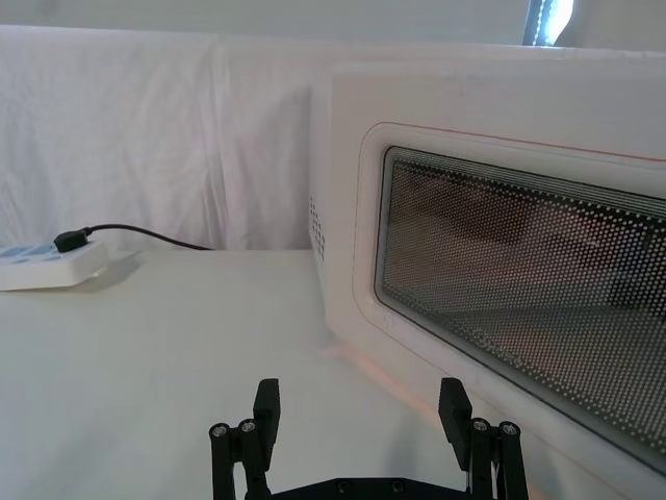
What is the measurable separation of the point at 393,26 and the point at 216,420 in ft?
2.614

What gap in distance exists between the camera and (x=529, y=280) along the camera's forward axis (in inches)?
9.06

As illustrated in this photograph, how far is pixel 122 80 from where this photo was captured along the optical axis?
58.0cm

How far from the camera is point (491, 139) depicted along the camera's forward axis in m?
0.223

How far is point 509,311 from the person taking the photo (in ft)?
0.797

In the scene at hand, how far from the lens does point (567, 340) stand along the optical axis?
0.218 metres

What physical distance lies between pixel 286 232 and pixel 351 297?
0.353m

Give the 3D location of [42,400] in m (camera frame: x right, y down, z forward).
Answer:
(-0.233, 0.119, 0.323)

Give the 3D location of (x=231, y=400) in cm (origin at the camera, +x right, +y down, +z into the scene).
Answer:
(-8.4, 12.0, 32.8)

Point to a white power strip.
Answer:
(47,266)

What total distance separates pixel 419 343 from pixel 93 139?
566 mm

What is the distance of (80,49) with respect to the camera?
1.848 feet

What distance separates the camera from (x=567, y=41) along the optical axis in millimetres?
844

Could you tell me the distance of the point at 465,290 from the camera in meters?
0.265

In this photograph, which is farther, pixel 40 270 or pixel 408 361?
pixel 40 270

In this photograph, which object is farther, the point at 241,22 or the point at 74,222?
the point at 241,22

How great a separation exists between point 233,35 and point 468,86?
477 millimetres

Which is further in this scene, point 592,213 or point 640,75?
point 592,213
